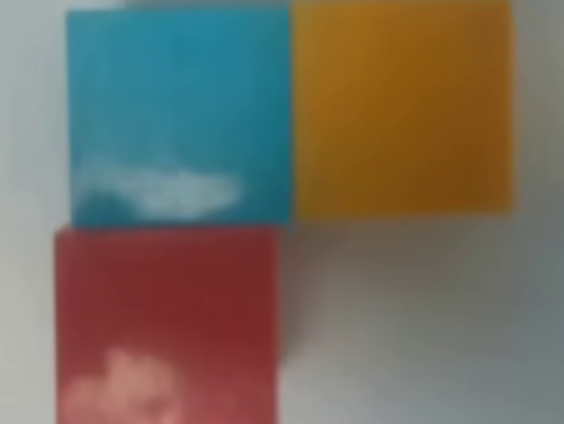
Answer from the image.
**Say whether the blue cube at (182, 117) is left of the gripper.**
yes

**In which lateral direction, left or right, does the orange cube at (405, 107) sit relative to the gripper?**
Right!

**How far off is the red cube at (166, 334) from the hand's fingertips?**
I'd put it at 6.5cm.

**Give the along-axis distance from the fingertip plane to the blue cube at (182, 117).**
The blue cube at (182, 117) is 7.0cm ahead.

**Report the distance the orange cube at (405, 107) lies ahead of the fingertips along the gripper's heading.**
Looks like 7.0cm.

